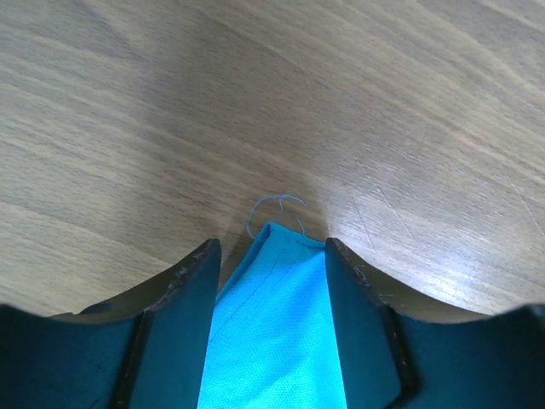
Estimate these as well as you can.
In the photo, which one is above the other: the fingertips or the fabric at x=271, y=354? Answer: the fingertips
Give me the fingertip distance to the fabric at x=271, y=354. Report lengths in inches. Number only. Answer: 2.6
